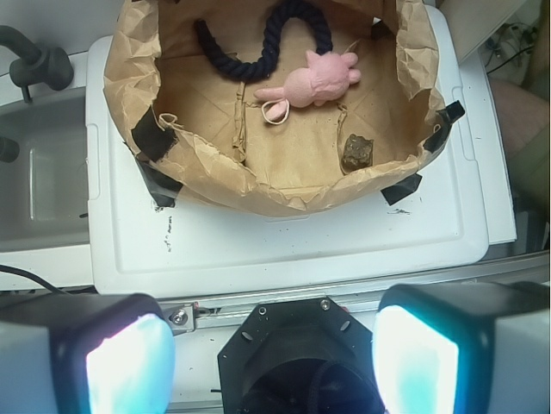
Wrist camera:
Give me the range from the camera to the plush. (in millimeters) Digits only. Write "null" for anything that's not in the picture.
266
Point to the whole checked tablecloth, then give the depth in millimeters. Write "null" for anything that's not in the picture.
null
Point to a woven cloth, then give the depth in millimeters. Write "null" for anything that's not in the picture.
null
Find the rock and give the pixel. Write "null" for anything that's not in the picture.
(356, 153)
